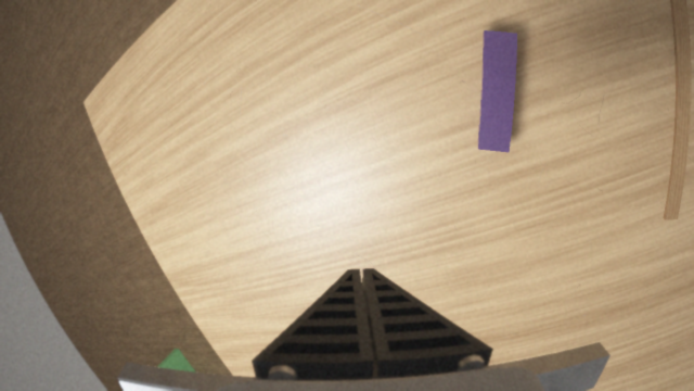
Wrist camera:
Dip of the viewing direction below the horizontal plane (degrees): 61
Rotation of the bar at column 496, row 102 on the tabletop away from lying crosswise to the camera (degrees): 89
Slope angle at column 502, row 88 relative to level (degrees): 0
